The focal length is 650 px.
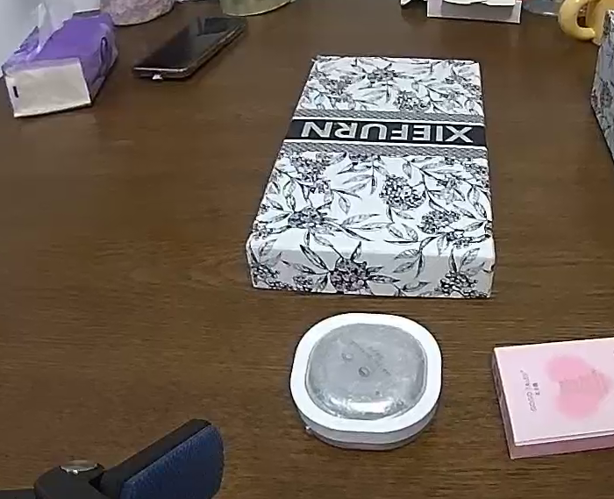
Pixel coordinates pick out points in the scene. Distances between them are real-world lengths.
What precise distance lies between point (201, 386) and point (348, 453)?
10.0 centimetres

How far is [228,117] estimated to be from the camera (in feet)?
2.032

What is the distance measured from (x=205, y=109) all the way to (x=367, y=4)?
1.028ft

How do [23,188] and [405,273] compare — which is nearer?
[405,273]

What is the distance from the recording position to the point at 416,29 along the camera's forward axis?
745mm

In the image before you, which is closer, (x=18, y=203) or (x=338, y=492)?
(x=338, y=492)

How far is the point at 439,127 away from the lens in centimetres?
50.4

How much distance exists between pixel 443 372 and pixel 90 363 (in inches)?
8.81

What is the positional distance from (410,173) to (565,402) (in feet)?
0.667

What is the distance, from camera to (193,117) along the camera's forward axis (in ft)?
2.046

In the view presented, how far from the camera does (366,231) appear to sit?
416 millimetres

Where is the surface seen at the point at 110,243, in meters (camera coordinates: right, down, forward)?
(-0.154, -0.005, 0.493)

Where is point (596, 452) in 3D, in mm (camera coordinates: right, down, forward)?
(155, 112, 318)

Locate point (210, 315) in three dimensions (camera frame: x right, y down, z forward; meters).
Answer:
(-0.064, 0.043, 0.427)

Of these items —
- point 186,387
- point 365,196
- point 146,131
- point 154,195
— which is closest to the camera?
point 186,387

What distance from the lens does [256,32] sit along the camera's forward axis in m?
0.776

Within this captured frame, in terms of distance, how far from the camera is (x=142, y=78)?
0.704 m

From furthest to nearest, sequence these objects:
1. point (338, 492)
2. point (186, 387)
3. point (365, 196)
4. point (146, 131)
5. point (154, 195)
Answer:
point (146, 131) > point (154, 195) > point (365, 196) > point (186, 387) > point (338, 492)

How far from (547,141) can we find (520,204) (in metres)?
0.100

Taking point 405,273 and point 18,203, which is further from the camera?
point 18,203

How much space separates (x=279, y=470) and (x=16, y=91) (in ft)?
1.697

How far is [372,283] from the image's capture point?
1.371 feet

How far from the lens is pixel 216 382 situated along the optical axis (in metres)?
0.385
